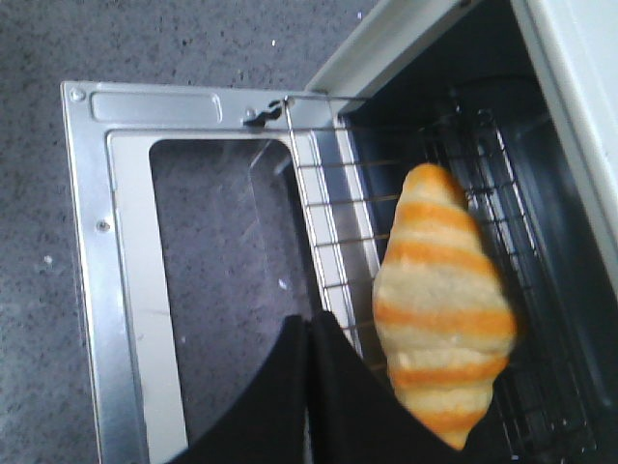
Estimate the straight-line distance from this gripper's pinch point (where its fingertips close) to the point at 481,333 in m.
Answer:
0.13

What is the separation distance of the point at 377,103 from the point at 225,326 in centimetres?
17.5

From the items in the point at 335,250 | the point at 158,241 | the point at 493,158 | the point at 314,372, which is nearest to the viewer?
the point at 314,372

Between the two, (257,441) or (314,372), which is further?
(314,372)

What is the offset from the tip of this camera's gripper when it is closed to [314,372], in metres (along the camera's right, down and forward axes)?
(0.000, -0.003, -0.026)

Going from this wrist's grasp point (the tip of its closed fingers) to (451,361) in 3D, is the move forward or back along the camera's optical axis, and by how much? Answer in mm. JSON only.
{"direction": "forward", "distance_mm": 100}

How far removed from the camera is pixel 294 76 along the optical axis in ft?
1.21

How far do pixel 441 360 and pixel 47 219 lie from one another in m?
0.22

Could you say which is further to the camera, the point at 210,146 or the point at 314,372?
the point at 210,146

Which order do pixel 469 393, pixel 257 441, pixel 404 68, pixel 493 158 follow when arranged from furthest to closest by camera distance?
pixel 493 158 → pixel 404 68 → pixel 469 393 → pixel 257 441

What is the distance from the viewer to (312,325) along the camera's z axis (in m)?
0.10

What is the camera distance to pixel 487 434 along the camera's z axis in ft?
1.06

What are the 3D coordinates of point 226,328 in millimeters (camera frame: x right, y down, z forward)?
(-53, 65, 290)

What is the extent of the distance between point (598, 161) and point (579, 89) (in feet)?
0.09

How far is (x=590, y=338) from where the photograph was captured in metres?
0.35

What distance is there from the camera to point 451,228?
24.8 cm

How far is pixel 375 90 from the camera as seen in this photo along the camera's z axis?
30.0 cm

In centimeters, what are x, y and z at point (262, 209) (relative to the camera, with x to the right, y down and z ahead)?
(-3.5, -0.9, 32.6)

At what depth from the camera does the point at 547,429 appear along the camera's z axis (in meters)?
0.34

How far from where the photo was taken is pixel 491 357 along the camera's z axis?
0.22 m

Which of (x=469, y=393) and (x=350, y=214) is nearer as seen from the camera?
(x=469, y=393)

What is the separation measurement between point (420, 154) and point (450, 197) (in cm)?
11.1

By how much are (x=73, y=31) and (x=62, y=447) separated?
23.8cm

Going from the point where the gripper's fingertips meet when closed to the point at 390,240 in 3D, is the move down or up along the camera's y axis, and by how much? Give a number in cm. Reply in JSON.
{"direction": "up", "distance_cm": 2.2}

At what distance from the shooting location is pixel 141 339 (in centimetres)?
23.7

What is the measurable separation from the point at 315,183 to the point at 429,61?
0.331 ft

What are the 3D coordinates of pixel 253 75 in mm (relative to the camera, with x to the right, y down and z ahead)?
(-44, -107, 349)
